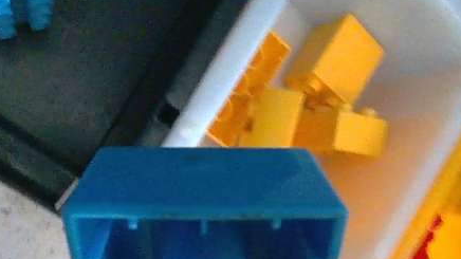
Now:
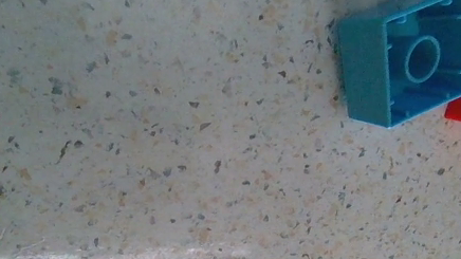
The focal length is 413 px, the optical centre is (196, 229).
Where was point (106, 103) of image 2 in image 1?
out of view
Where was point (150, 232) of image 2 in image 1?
out of view
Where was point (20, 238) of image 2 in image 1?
out of view
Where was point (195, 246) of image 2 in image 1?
out of view
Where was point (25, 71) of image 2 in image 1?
out of view
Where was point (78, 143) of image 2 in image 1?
out of view
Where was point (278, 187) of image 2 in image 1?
out of view
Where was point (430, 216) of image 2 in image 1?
out of view
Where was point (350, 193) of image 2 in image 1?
out of view
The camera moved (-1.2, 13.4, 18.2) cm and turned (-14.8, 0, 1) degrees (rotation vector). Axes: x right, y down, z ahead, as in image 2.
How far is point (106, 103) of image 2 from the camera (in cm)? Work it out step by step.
Same point in image 1: out of view, so can't triangulate
Estimated depth ≈ 11.5 cm
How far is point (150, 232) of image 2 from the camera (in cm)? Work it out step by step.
Same point in image 1: out of view, so can't triangulate
Estimated depth ≈ 13.6 cm
